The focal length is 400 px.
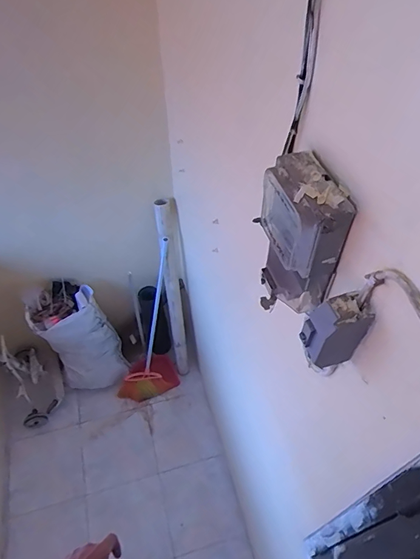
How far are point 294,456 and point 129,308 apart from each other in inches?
54.64

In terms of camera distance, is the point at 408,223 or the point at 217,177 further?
the point at 217,177

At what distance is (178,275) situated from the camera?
7.776 ft

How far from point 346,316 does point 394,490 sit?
0.275 metres

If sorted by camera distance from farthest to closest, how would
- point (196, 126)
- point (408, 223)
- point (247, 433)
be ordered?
1. point (247, 433)
2. point (196, 126)
3. point (408, 223)

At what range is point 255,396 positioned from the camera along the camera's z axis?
2.555 metres

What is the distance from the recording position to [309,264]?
540 mm

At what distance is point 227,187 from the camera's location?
1863mm

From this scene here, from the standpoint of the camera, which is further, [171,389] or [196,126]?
[171,389]

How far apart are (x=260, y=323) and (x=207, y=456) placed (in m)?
0.883

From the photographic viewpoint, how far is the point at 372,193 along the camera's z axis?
20.82 inches

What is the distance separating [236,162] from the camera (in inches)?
69.74

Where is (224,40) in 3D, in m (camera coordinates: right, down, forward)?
(0.050, -0.811, 1.351)

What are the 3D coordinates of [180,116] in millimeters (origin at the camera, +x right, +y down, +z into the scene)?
(-108, -595, 1456)

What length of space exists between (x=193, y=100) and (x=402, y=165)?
111.7 cm

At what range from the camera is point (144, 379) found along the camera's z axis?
2.707 meters

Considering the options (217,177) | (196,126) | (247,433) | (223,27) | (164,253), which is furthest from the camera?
(247,433)

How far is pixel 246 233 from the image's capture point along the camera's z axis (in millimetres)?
2128

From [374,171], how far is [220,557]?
2.357 m

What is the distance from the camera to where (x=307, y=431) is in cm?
244.6

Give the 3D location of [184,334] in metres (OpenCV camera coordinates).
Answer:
(-0.174, 0.375, 2.690)

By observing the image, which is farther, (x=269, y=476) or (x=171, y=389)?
(x=171, y=389)

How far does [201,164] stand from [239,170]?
214 millimetres
